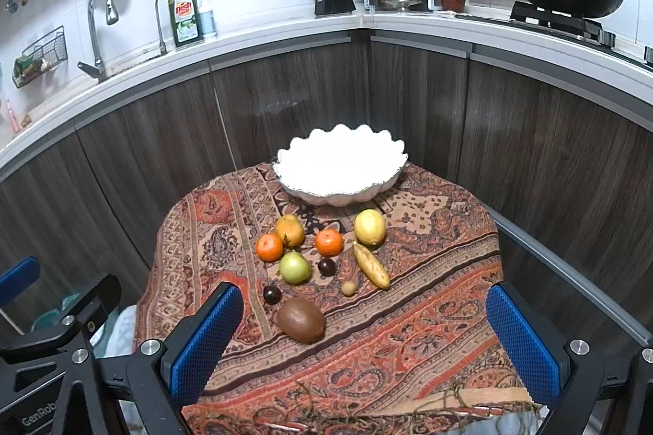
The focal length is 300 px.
ok so the pear at [289, 229] and the patterned cloth at [407, 337], which one is further away from the camera in this shot
Answer: pear
ok so the white scalloped bowl at [340, 166] and the green apple at [294, 267], which one is further away from the camera in this shot
Answer: white scalloped bowl
ok so the lemon at [370, 227] and the kiwi at [301, 319], which one is further away from the camera in this shot
Answer: lemon
the depth at the small banana at [371, 266], in m? Number only.
Answer: 0.435
teleop here, will the green apple at [294, 267] fit between the pads at 0.02m open? Yes or no?
Answer: No
How far does the small banana at [371, 266] sit from the lemon at [370, 227], in m? Number only.
Answer: 0.070
